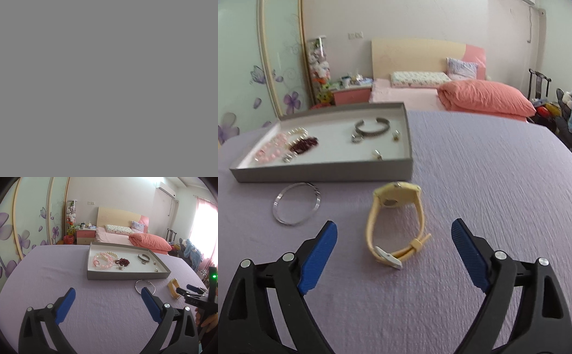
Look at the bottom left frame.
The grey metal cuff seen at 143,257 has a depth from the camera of 0.40 metres.
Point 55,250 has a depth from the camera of 0.33 metres.
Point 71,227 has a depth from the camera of 1.72 metres.
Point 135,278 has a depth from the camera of 0.26 metres.
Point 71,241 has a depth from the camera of 1.71 metres.
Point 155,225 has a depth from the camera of 2.21 metres.
